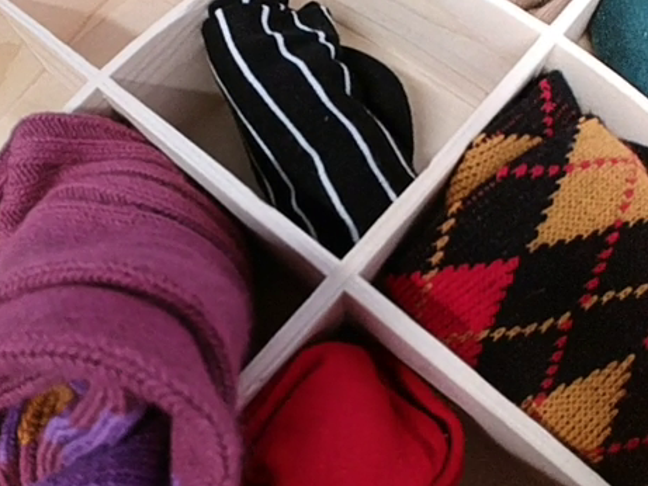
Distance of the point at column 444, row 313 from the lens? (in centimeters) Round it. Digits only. 9
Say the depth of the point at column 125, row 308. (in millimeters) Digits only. 56
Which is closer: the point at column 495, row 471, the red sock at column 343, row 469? red sock at column 343, row 469
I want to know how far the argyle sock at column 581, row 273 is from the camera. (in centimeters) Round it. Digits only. 8
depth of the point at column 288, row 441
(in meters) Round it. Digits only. 0.08
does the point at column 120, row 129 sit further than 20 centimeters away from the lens No.
